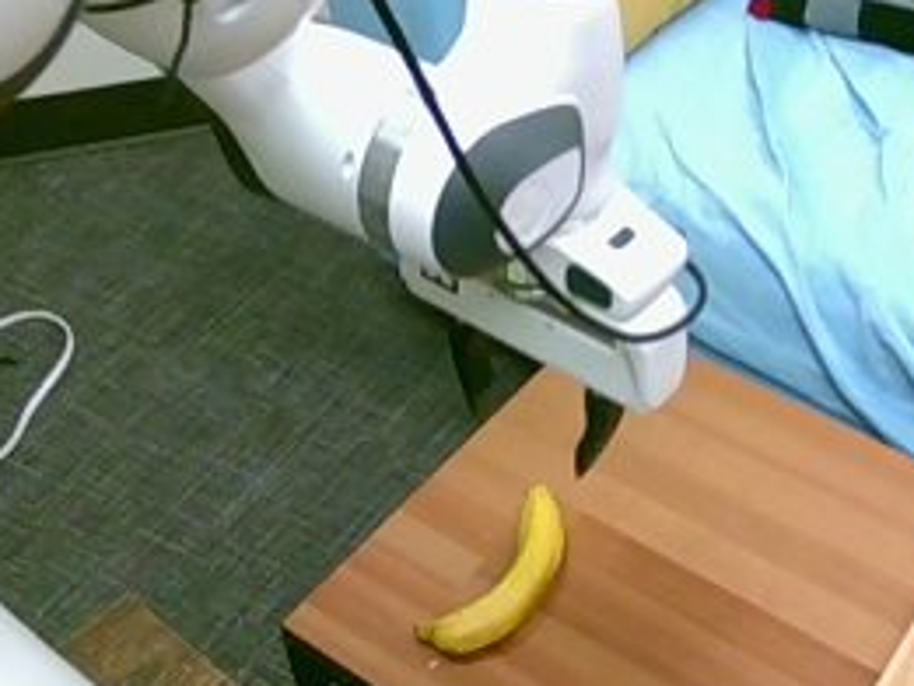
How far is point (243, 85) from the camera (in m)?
0.679
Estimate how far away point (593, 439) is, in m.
0.913
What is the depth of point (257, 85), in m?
0.689
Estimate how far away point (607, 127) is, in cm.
76.8
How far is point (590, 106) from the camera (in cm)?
74.7
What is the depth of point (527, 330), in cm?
88.0
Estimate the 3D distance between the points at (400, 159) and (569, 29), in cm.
11.1
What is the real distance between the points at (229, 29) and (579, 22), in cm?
25.6
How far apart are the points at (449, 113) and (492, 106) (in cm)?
2.1
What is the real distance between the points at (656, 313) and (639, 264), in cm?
3.3
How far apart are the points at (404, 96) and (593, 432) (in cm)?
28.7
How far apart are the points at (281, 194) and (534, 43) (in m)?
0.158
